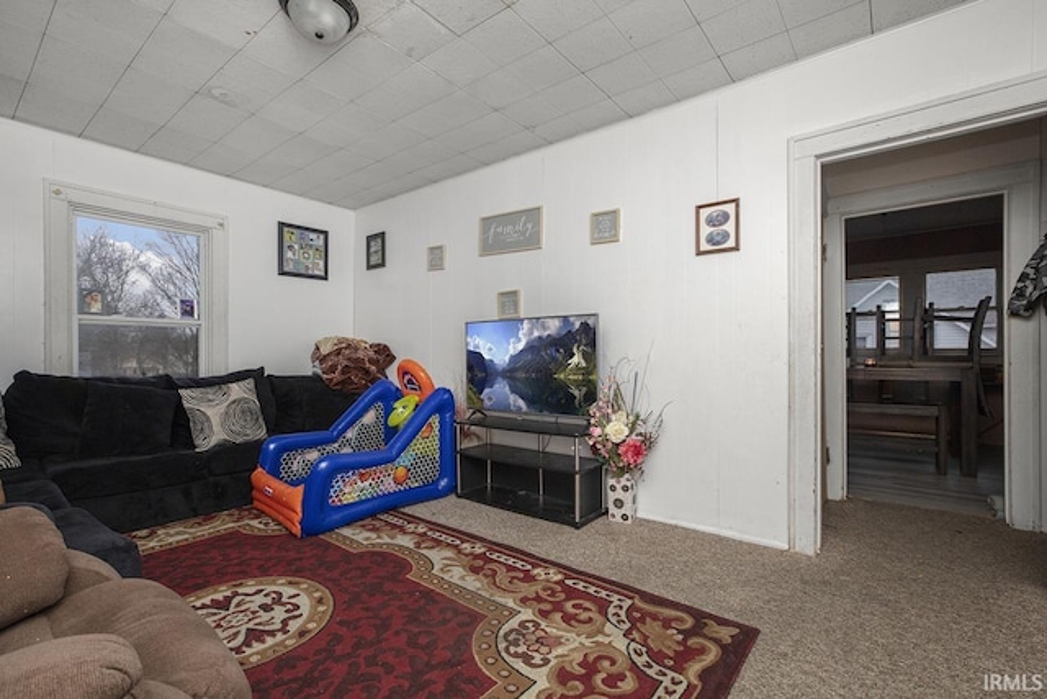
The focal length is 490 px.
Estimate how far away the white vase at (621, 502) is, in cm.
297.3
